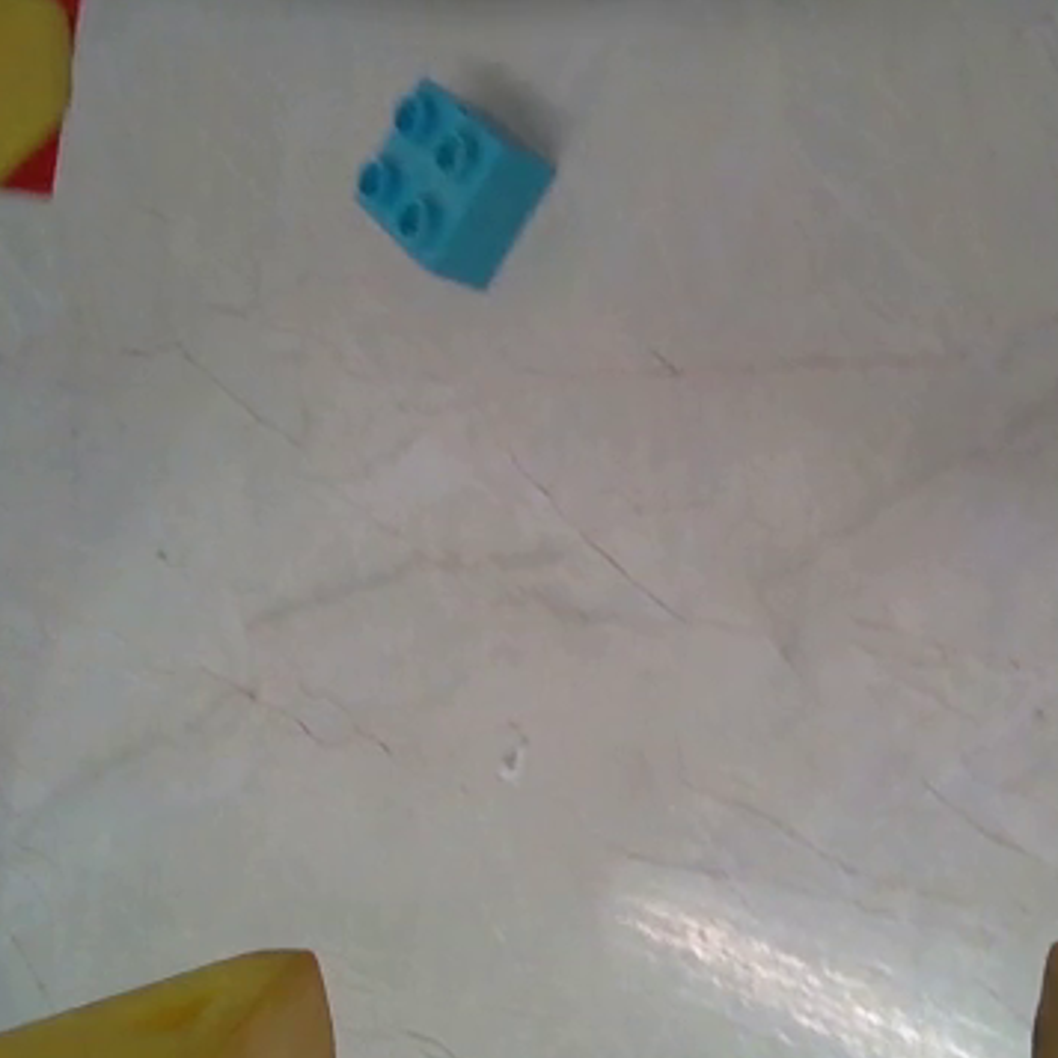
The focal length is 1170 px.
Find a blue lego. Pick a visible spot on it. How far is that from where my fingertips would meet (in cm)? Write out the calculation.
Where the fingertips would meet: at (679, 1012), depth ≈ 9.3 cm
Blue lego: at (453, 182), depth ≈ 24.7 cm
Ahead = object depth - fingertip depth = 24.7 - 9.3 = 15.4 cm
Right of the fingertips ≈ -4.5 cm
Down from the fingertips ≈ -11.8 cm
Distance = sqrt(ahead^2 + right^2 + down^2) = sqrt(15.4^2 + (-4.5)^2 + (-11.8)^2) = 19.9 cm
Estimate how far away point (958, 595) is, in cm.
20.5
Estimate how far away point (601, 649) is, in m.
0.246
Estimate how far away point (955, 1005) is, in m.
0.203
